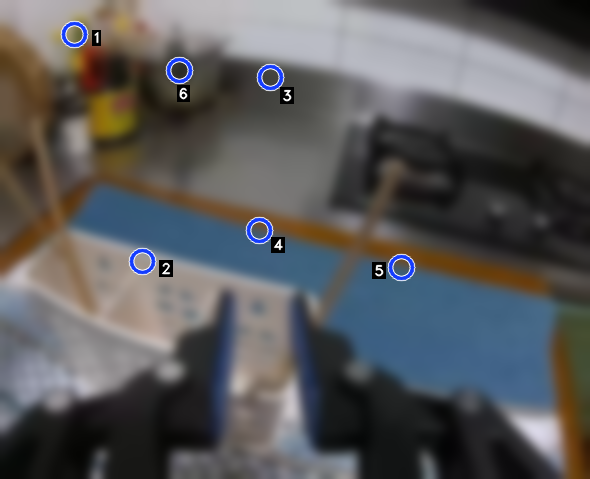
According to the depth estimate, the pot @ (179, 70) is 65.5 cm from the camera.
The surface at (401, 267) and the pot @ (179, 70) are 56.4 cm apart.
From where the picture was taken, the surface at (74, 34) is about 64.1 cm away.
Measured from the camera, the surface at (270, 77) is 93.2 cm away.
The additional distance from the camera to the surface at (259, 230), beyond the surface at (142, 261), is 23.8 cm.
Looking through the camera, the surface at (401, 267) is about 44.2 cm away.
